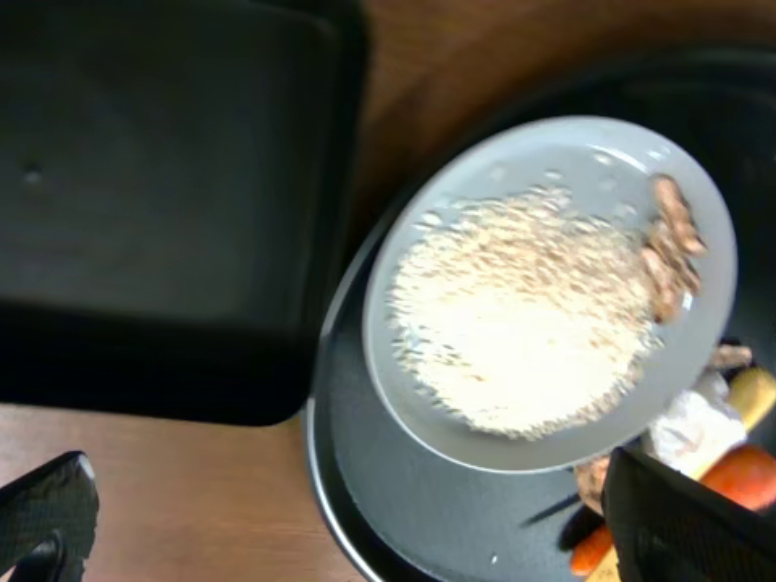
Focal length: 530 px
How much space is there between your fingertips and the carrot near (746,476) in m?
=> 0.314 metres.
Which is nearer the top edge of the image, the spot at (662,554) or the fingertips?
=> The fingertips.
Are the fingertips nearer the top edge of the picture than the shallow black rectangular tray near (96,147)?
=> Nope.
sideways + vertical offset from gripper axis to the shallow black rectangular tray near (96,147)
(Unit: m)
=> Left 0.112 metres, up 0.028 metres.
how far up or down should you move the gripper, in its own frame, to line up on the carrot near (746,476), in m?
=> Down 0.155 metres.
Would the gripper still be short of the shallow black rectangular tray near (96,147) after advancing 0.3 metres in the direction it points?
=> Nope.
